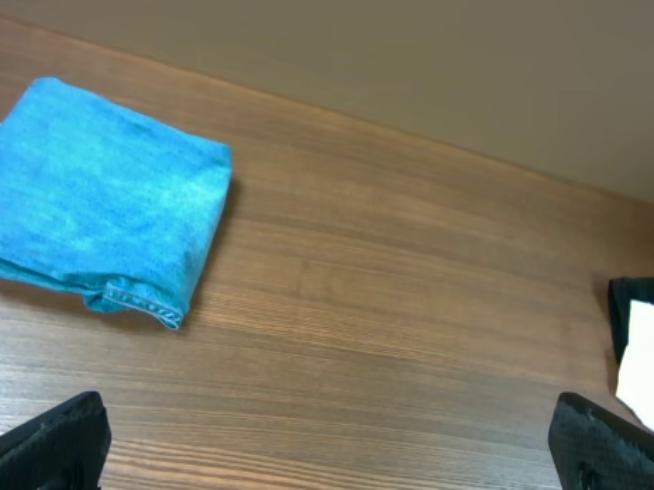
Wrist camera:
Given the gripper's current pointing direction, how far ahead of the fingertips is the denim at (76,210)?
Approx. 33.7 centimetres.

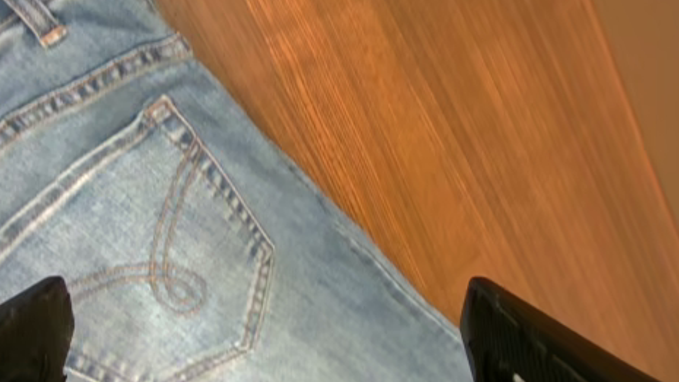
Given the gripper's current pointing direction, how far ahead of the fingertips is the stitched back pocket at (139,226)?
Approx. 15.2 centimetres.

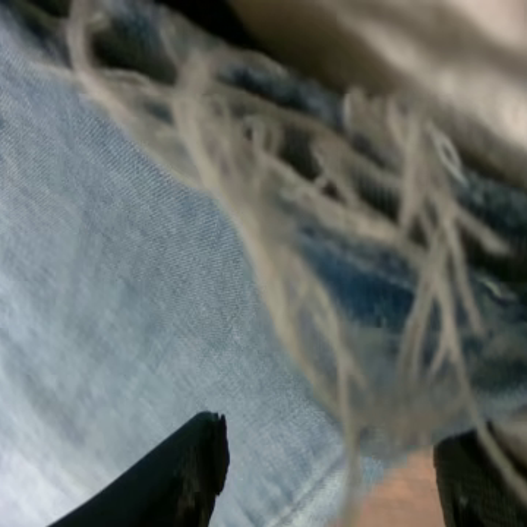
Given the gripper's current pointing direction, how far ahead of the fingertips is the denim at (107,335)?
Approx. 4.8 centimetres.

